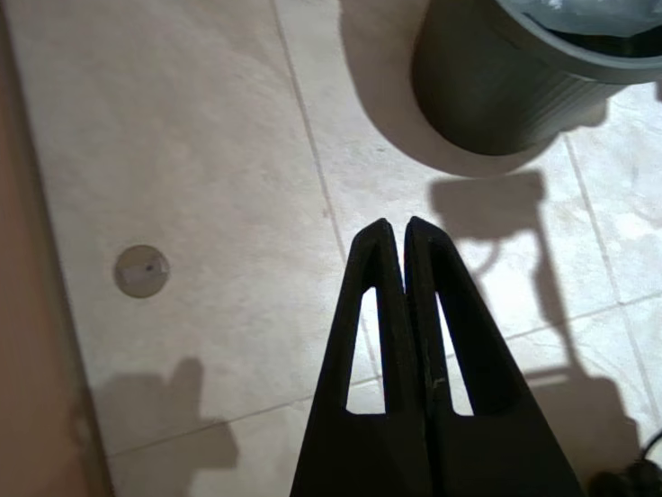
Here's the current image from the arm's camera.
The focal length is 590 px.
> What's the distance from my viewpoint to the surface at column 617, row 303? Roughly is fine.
about 69 cm
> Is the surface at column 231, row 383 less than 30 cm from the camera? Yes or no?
no
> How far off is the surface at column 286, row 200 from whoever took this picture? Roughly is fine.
about 68 cm
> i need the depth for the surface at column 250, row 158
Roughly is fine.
about 69 cm
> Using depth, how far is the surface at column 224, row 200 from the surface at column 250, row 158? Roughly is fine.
about 6 cm
